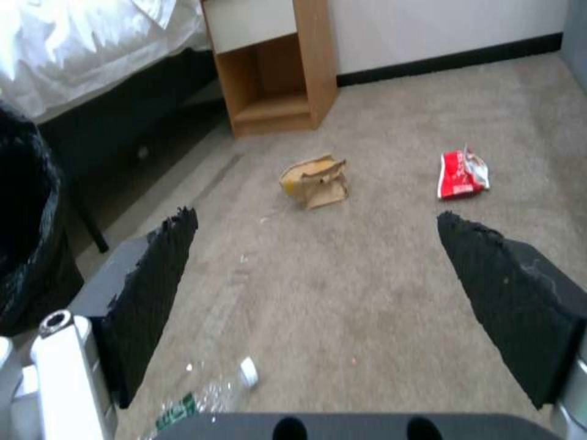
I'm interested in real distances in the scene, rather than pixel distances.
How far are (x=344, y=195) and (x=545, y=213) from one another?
423 millimetres

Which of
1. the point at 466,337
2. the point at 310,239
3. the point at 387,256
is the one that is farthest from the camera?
the point at 310,239

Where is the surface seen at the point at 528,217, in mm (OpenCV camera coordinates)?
(466, -6, 587)

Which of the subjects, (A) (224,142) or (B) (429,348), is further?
(A) (224,142)

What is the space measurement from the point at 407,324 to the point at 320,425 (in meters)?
0.495

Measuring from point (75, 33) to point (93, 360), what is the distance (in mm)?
995

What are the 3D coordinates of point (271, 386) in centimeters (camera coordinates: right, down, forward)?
(-3.8, 20.2, 48.1)

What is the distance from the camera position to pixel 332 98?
1339 mm

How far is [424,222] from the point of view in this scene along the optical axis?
654mm

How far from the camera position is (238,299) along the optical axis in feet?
2.091

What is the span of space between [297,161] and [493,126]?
1.959 ft

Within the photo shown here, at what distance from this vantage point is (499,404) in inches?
15.07

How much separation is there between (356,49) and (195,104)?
106.6 cm

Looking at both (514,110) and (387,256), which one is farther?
(514,110)

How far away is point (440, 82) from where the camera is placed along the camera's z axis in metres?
1.188

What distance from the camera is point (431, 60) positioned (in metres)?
1.276

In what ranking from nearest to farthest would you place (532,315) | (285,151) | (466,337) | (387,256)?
(532,315)
(466,337)
(387,256)
(285,151)

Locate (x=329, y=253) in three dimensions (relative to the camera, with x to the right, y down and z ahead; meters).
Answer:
(0.079, 0.054, 0.664)

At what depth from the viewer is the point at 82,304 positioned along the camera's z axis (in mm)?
76

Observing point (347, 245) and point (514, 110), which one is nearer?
point (347, 245)

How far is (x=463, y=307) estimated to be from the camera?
0.490 m

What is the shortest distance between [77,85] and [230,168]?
0.496 metres

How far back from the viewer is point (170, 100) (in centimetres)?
114.8
